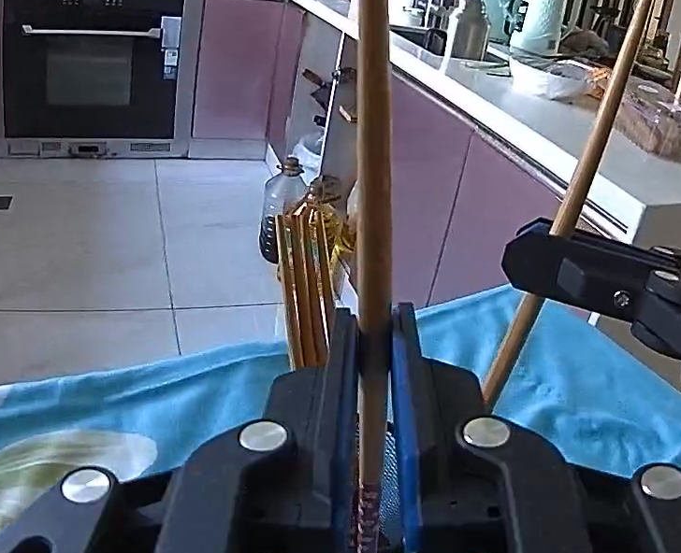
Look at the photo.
Operator: What depth would a depth sensor at the camera report for the spot at (283, 141)?
A. 392 cm B. 230 cm
Robot: B
Operator: What depth would a depth sensor at the camera report for the spot at (370, 373)?
A. 12 cm B. 6 cm
Robot: A
Operator: What depth would a depth sensor at the camera report for the spot at (215, 167)?
A. 243 cm B. 1114 cm C. 520 cm
Robot: A
Operator: What depth would a depth sensor at the camera report for the spot at (613, 13)?
A. 326 cm B. 157 cm
Robot: A
Operator: What depth would a depth sensor at the camera report for the spot at (111, 437)?
A. 37 cm B. 66 cm C. 215 cm D. 119 cm
Robot: A
Operator: What depth would a depth sensor at the camera report for the spot at (350, 33)?
A. 150 cm B. 619 cm C. 240 cm D. 386 cm
Robot: A
